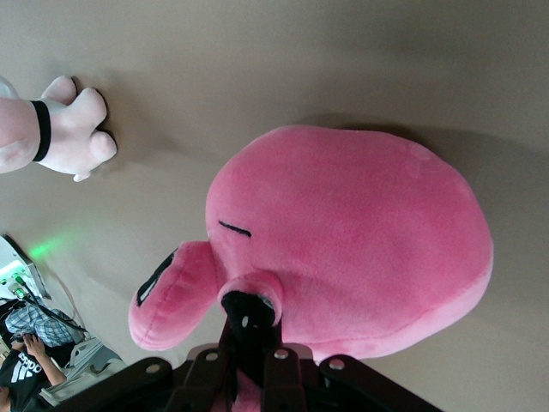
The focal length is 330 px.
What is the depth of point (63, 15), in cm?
38.5
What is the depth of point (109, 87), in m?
0.402
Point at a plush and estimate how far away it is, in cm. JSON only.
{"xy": [50, 132], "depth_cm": 38.4}
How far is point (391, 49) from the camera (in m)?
0.222
